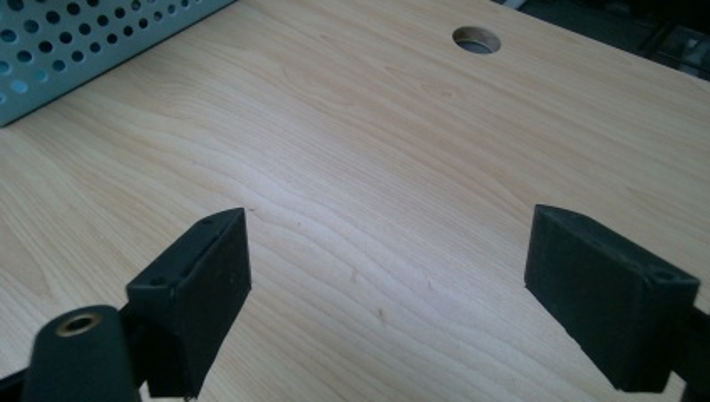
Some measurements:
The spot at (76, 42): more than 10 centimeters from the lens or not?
Yes.
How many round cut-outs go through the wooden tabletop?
Just one
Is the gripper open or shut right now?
Open
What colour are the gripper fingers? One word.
Black
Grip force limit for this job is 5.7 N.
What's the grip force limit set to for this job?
The grip force limit is 5.7 N.
